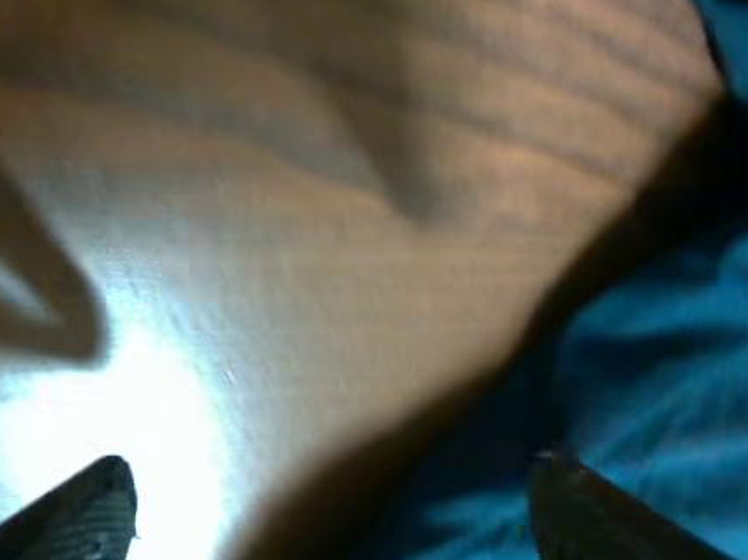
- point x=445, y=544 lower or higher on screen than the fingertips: Lower.
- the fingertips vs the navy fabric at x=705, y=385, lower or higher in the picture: Lower.
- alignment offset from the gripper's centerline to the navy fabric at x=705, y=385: Right 117 mm; down 34 mm.
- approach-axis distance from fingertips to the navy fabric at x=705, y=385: 73 mm.
